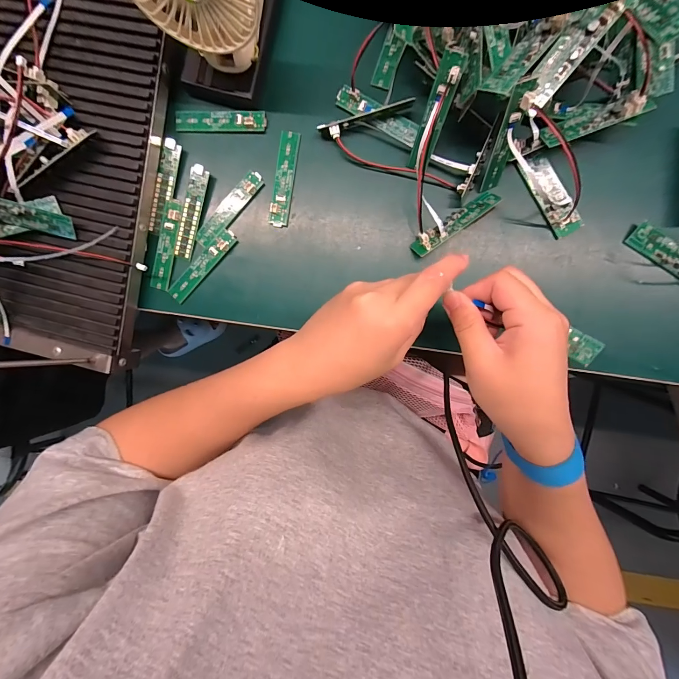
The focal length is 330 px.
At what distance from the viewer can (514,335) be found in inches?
7.59

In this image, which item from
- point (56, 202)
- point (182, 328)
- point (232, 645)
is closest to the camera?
point (232, 645)

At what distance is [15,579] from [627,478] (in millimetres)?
1391

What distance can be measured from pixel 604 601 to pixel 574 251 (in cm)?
28.2

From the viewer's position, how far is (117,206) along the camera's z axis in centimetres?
28.7

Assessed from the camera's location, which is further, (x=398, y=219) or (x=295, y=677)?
(x=398, y=219)

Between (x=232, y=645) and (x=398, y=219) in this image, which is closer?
(x=232, y=645)

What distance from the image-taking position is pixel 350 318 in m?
0.198

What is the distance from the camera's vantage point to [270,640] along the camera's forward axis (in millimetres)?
151

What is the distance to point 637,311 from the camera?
0.300 meters

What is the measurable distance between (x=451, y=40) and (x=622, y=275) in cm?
25.2

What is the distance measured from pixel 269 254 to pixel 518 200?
0.796ft

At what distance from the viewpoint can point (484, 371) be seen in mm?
197

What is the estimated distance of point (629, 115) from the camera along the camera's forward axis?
0.257 m

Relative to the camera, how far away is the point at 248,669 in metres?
0.141

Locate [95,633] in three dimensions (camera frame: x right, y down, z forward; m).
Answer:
(-0.098, 0.118, 0.131)

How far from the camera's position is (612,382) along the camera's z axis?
1.024 meters

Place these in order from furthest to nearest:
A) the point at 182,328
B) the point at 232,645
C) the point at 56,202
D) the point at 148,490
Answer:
the point at 182,328, the point at 56,202, the point at 148,490, the point at 232,645

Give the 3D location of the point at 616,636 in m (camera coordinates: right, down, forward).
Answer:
(0.196, 0.210, 0.231)

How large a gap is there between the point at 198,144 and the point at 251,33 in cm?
11.0

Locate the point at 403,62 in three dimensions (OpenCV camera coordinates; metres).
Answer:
(0.056, -0.241, 0.284)

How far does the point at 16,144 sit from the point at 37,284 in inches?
4.43

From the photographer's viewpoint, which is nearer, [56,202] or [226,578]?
[226,578]
